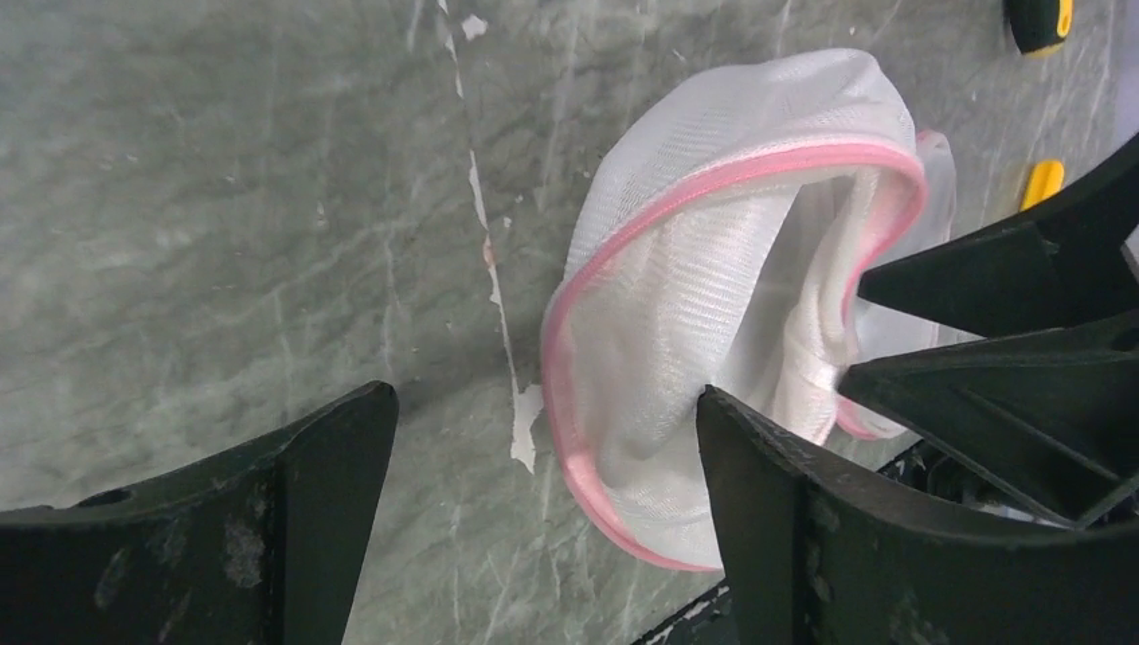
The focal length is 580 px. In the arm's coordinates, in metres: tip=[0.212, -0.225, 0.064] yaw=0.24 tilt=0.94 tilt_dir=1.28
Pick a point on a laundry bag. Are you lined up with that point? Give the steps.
Laundry bag: at (772, 184)
Where the gripper would land if lowered vertically: (457, 362)
Gap right in the image ≈ 0.044 m
Gap up in the image ≈ 0.054 m
Image right, in the arm's axes = (cos(yaw), sin(yaw)) = (cos(0.24), sin(0.24)) = (0.971, 0.238)
Image up, in the arm's axes = (-sin(yaw), cos(yaw)) = (-0.238, 0.971)
Move = gap right × image right + gap up × image up = 0.044 × (0.971, 0.238) + 0.054 × (-0.238, 0.971) = (0.030, 0.063) m
Target = tip + move = (0.212, -0.225) + (0.030, 0.063) = (0.242, -0.162) m
Length of the move = √(0.030² + 0.063²) = 0.070 m
Lined up (within 0.02 m)? 0.070 ≥ 0.02, so no
